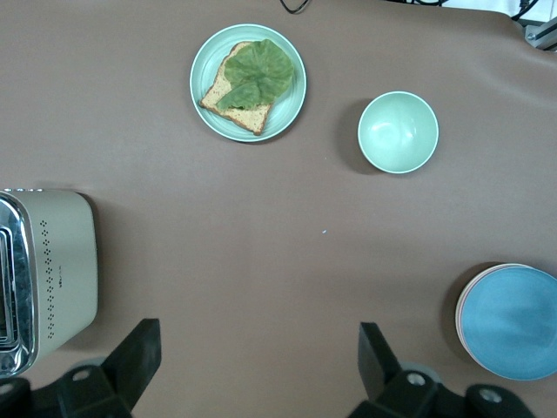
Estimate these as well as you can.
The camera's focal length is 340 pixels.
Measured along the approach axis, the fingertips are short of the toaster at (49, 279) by 299 mm.
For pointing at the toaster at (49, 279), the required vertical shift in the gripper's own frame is down.
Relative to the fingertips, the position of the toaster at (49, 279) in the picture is higher.
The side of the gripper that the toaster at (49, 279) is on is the left.
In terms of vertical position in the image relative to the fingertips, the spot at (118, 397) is further down.
